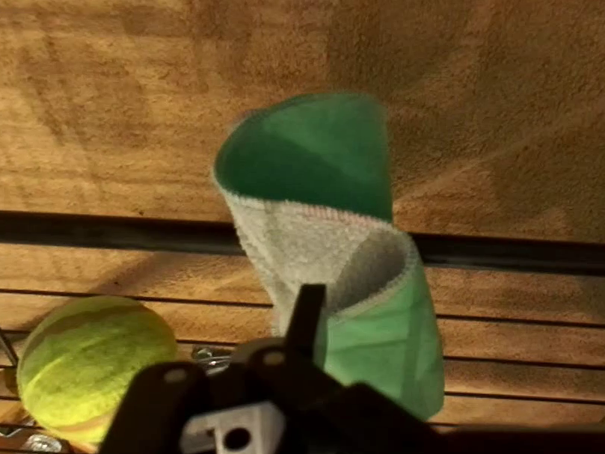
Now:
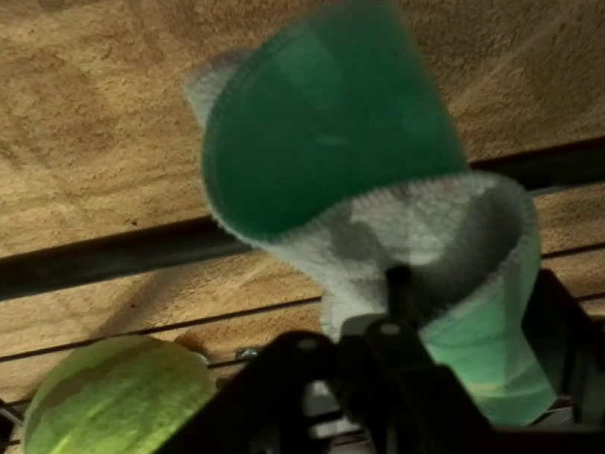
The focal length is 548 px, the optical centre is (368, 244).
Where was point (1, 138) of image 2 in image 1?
[55, 117]
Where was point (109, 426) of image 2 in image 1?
[94, 358]
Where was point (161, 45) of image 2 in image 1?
[209, 81]
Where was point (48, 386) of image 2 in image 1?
[53, 318]
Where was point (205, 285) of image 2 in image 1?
[185, 280]
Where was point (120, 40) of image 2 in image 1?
[178, 69]
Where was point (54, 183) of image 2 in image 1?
[86, 163]
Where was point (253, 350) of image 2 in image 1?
[209, 350]
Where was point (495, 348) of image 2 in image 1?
[394, 369]
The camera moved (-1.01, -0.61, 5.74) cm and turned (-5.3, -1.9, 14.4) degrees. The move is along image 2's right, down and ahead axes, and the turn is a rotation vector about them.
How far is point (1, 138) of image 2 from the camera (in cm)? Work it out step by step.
In image 1: (55, 117)
Lens distortion: small
With the camera's turn undone = (55, 117) rotated by (5.3, 1.9, -14.4) degrees = (45, 146)
Shift in x = 45 − 1 = 44 px
Pixels from centre = 45 − 368 = -323 px
Depth = (focal length × move right − pixels from centre × move ahead) / shift = (548 × (-1.01) − (-323) × 5.74) / 44 = (-553.48 − (-1854.02)) / 44 = 1300.54 / 44 = 29.6 cm
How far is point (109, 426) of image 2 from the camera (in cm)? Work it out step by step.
In image 1: (94, 358)
Lens distortion: small
With the camera's turn undone = (94, 358) rotated by (5.3, 1.9, -14.4) degrees = (151, 365)
Shift in y = 365 − 426 = -61 px
Pixels from centre = 365 − 244 = 121 px
Depth = (focal length × move down − pixels from centre × move ahead) / shift = (548 × (-0.61) − 121 × 5.74) / (-61) = (-334.28 − 694.54) / (-61) = -1028.82 / (-61) = 16.9 cm
